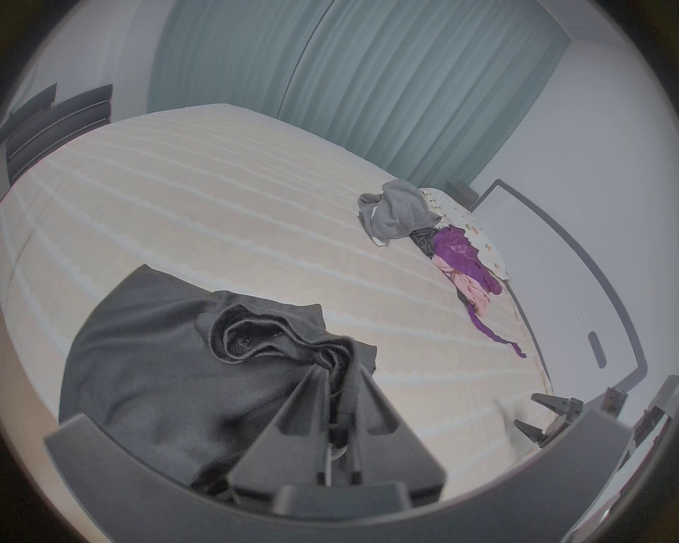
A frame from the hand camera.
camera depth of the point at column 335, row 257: 320 millimetres
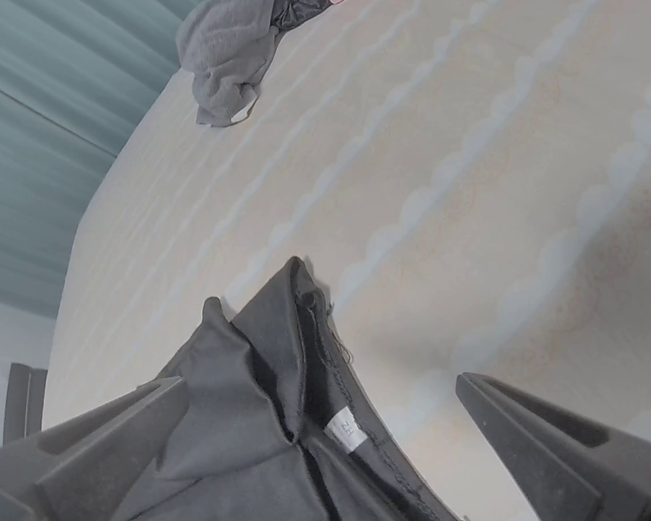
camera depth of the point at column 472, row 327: 127 millimetres
